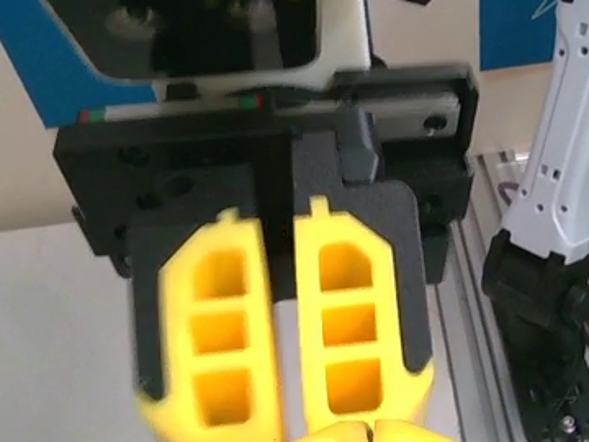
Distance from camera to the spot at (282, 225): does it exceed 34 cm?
nope
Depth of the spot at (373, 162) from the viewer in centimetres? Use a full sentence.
The estimated depth of the spot at (373, 162) from the camera is 13.6 cm.
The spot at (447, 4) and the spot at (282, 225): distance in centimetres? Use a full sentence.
The distance separating the spot at (447, 4) and the spot at (282, 225) is roughly 61.4 cm.
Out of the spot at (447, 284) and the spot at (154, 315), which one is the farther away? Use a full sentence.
Between the spot at (447, 284) and the spot at (154, 315), the more distant from the lens is the spot at (447, 284).
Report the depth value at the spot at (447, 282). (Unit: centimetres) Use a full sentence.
The spot at (447, 282) sits 68.7 cm from the camera.
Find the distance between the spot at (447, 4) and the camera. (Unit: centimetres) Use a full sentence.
The estimated depth of the spot at (447, 4) from the camera is 70.0 cm.
